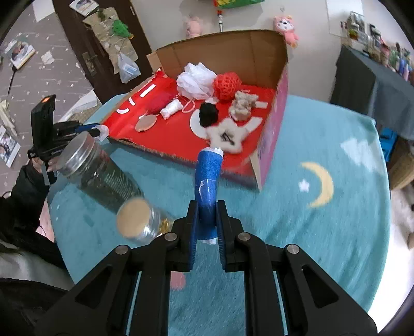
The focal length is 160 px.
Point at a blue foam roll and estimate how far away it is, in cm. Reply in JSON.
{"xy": [208, 181], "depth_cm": 12.0}
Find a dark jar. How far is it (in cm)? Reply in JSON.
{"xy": [103, 173], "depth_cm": 14.9}
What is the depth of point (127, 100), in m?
0.352
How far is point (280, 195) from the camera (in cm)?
17.1
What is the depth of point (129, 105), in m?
0.361
